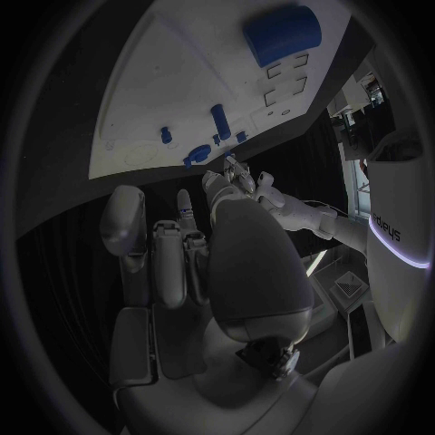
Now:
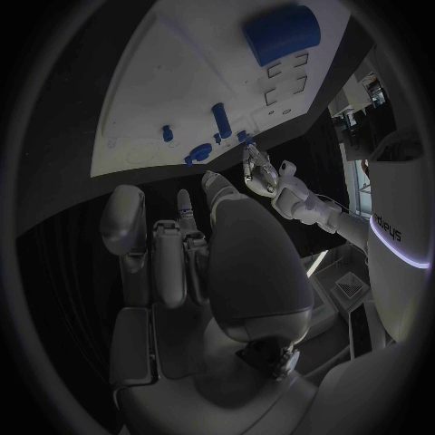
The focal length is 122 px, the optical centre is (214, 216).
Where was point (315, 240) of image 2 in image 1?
[315, 240]
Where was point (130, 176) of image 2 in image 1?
[128, 177]
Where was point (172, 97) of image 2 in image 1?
[171, 98]
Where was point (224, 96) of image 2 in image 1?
[223, 97]
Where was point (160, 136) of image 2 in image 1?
[159, 138]
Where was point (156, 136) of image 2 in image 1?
[154, 138]
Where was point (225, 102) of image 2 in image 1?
[224, 104]
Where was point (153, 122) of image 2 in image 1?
[151, 124]
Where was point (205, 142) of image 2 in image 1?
[204, 143]
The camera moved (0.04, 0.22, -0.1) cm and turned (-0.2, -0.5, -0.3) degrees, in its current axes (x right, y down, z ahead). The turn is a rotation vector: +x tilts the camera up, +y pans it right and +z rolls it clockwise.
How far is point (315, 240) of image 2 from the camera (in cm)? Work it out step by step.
Same point in image 1: (315, 240)
Lens distortion: too large to triangulate
Estimated depth ≈ 112.2 cm
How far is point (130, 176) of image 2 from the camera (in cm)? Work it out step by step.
Same point in image 1: (128, 177)
Lens distortion: too large to triangulate
Estimated depth ≈ 25.0 cm
